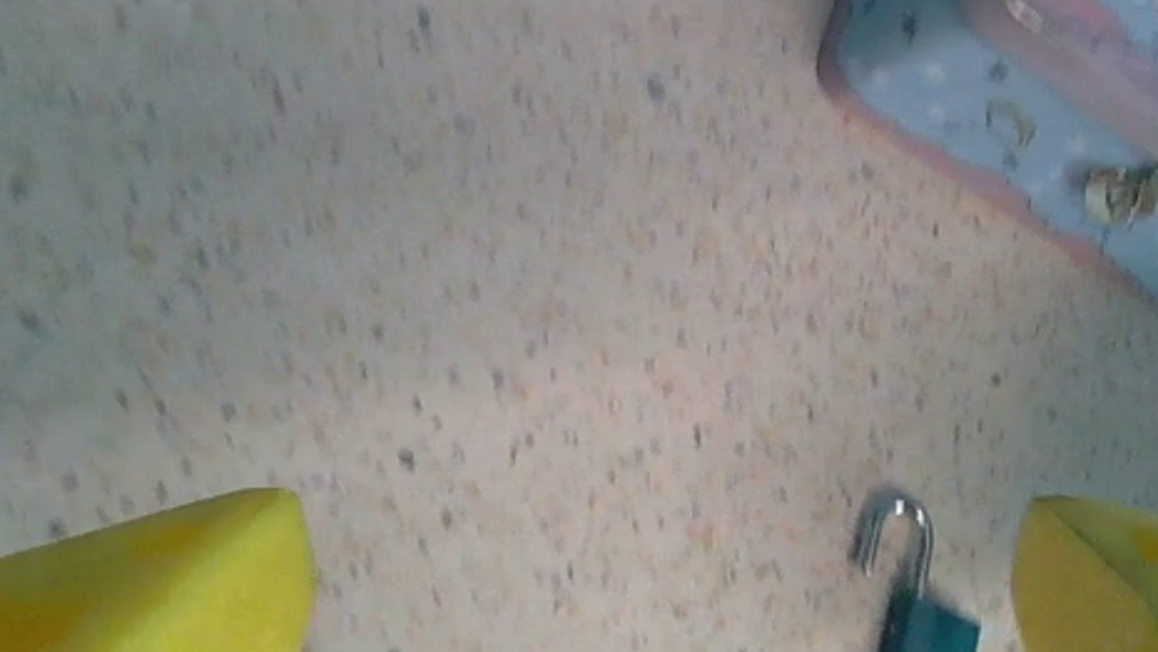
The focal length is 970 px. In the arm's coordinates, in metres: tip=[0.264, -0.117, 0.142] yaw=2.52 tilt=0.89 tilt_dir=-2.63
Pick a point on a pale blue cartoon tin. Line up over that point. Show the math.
Pale blue cartoon tin: at (1121, 3)
Where the gripper would land: (373, 512)
Error right in the picture ≈ 0.158 m
Error up in the picture ≈ 0.123 m
Picture right, in the arm's axes = (cos(yaw), sin(yaw)) = (cos(2.52), sin(2.52)) = (-0.813, 0.582)
Picture up, in the arm's axes = (-sin(yaw), cos(yaw)) = (-0.582, -0.813)
Move = error right × picture right + error up × picture up = 0.158 × (-0.813, 0.582) + 0.123 × (-0.582, -0.813) = (-0.200, -0.008) m
New position = tip + move = (0.264, -0.117) + (-0.200, -0.008) = (0.064, -0.125) m
Length of the move = √((-0.200)² + (-0.008)²) = 0.200 m
Lined up before the move (within 0.02 m)? 0.200 ≥ 0.02, so no
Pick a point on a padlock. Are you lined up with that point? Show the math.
Padlock: at (927, 650)
Where the gripper would land: (373, 512)
Error right in the picture ≈ 0.142 m
Error up in the picture ≈ -0.034 m
Picture right, in the arm's axes = (cos(yaw), sin(yaw)) = (cos(2.52), sin(2.52)) = (-0.813, 0.582)
Picture up, in the arm's axes = (-sin(yaw), cos(yaw)) = (-0.582, -0.813)
Move = error right × picture right + error up × picture up = 0.142 × (-0.813, 0.582) + (-0.034) × (-0.582, -0.813) = (-0.096, 0.110) m
New position = tip + move = (0.264, -0.117) + (-0.096, 0.110) = (0.168, -0.007) m
Length of the move = √((-0.096)² + 0.110²) = 0.146 m
Lined up (within 0.02 m)? 0.146 ≥ 0.02, so no
